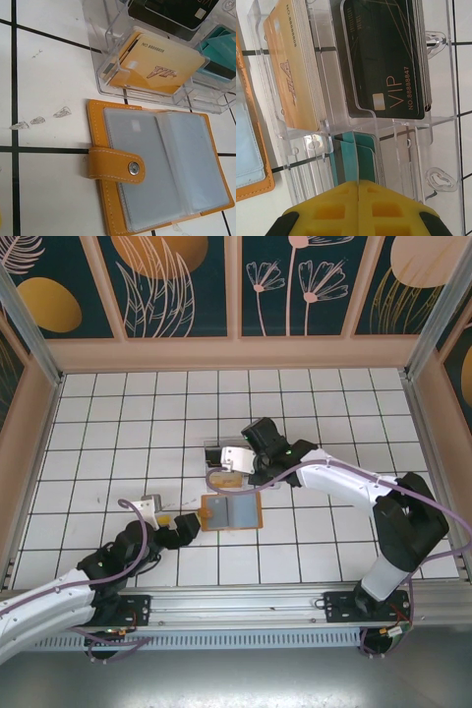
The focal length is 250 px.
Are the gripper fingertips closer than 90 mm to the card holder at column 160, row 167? Nope.
